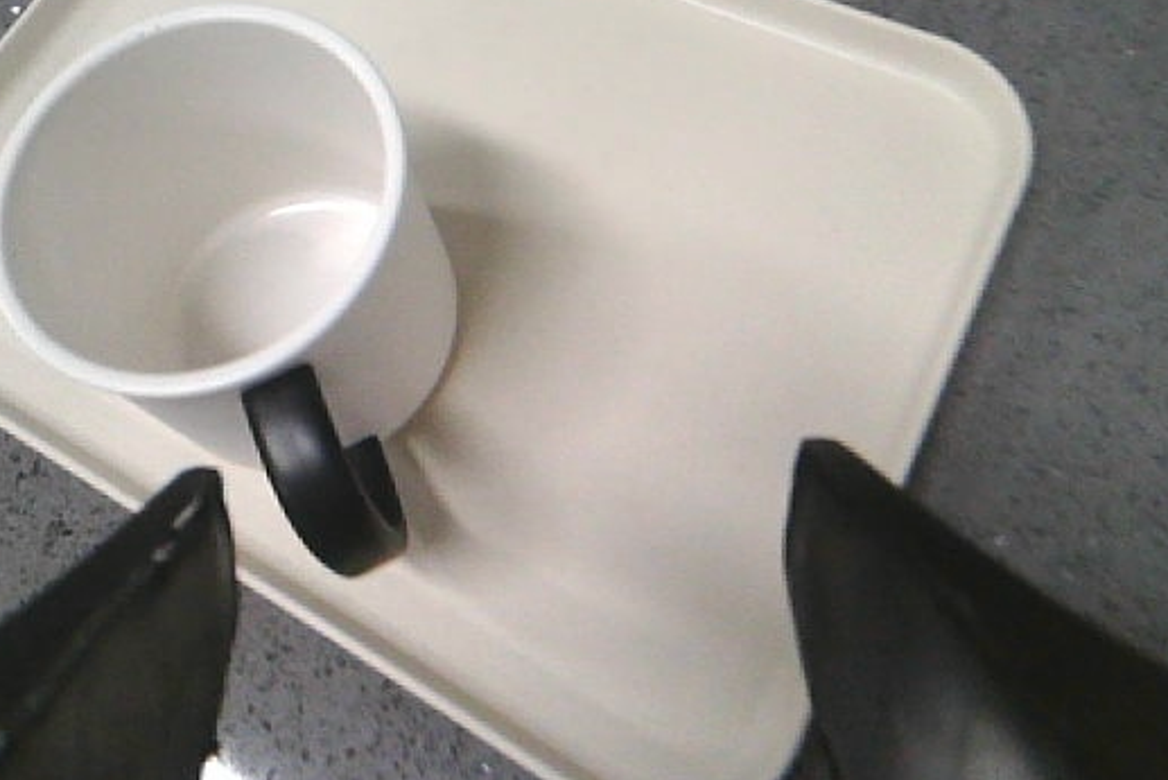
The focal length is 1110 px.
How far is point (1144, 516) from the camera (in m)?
0.27
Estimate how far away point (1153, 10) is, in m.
0.33
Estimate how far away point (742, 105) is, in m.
0.34
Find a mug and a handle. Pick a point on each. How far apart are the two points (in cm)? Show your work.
Mug: at (213, 243), depth ≈ 32.3 cm
Handle: at (337, 496), depth ≈ 22.8 cm
Difference across the image ≈ 7.1 cm
Depth difference = 32.3 − 22.8 = 9.5 cm
Distance = √(difference across the image² + depth difference²) = √(7.1² + 9.5²) = 11.9 cm
